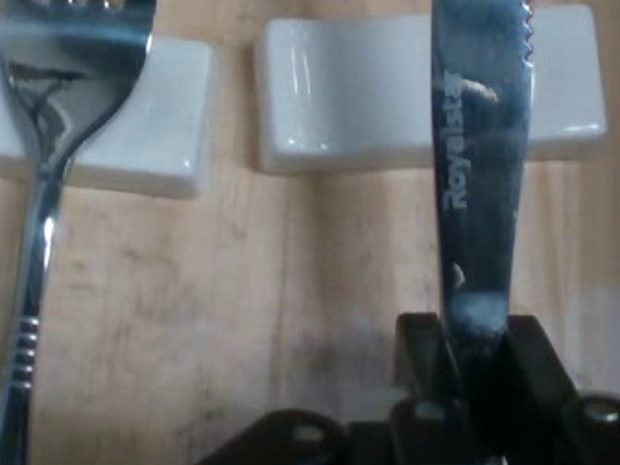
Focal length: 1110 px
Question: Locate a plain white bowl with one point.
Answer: not in frame

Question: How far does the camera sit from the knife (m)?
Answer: 0.164 m

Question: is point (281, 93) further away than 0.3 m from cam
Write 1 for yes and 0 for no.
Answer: 0

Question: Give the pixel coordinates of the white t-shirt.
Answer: white t-shirt not found

